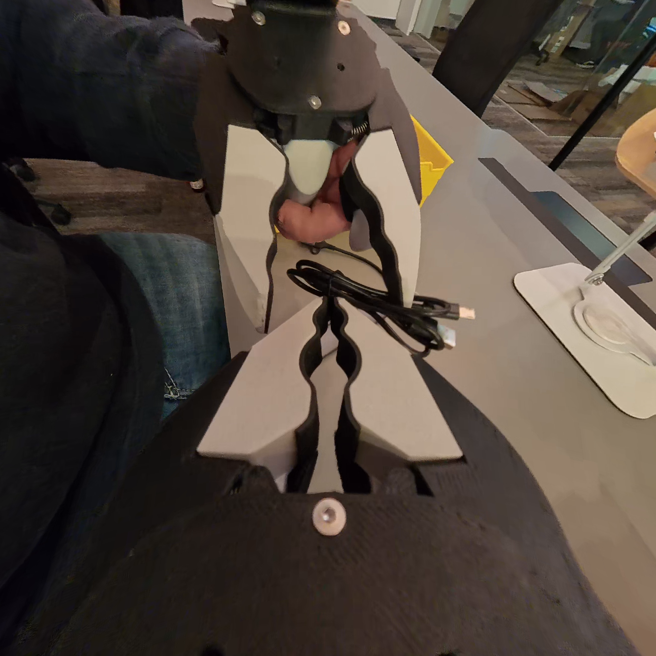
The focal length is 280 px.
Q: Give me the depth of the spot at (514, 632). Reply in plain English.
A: The z-distance from the camera to the spot at (514, 632) is 3.8 centimetres.
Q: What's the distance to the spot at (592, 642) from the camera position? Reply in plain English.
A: The spot at (592, 642) lies at roughly 3.8 centimetres from the camera.
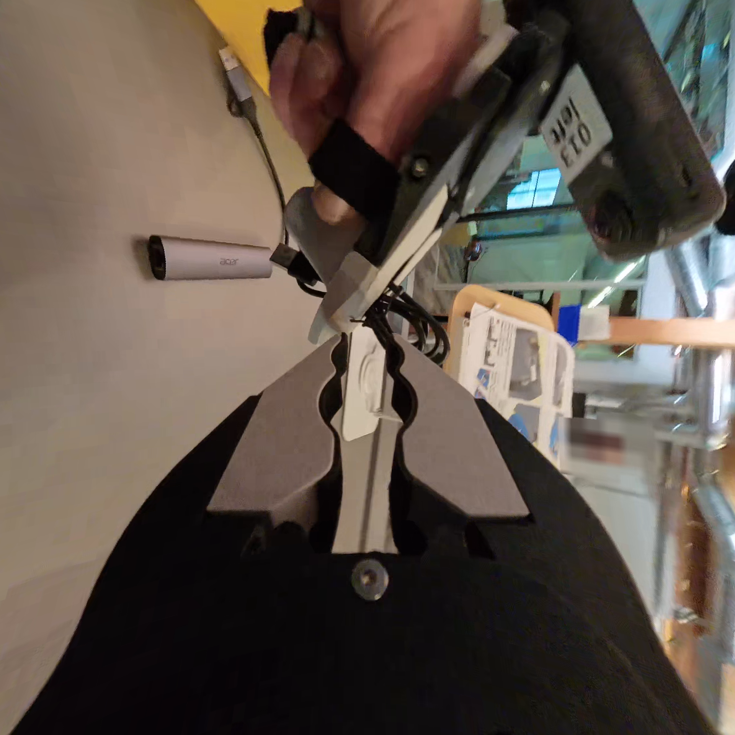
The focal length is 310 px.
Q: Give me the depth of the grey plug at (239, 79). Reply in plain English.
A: The z-distance from the camera to the grey plug at (239, 79) is 25.4 centimetres.
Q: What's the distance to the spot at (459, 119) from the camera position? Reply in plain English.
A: The spot at (459, 119) lies at roughly 10.4 centimetres from the camera.
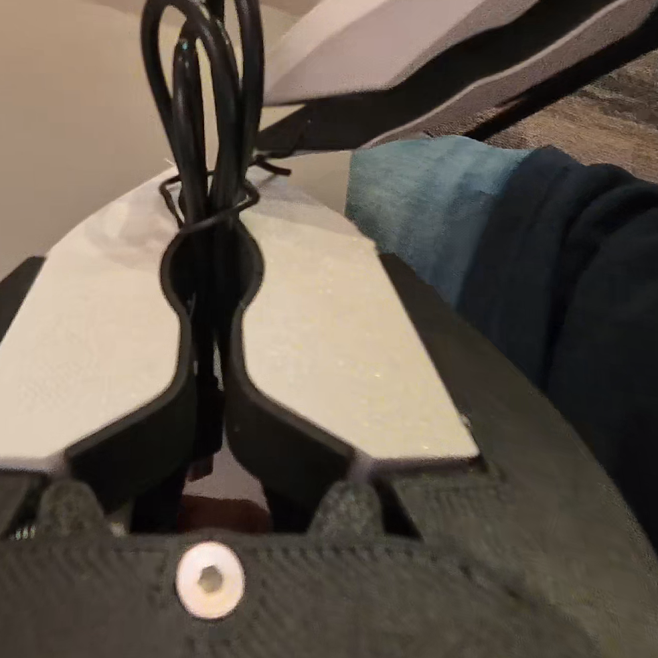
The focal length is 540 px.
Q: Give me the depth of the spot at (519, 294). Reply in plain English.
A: The z-distance from the camera to the spot at (519, 294) is 33.1 centimetres.
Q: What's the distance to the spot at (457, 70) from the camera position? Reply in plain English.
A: The spot at (457, 70) lies at roughly 11.8 centimetres from the camera.
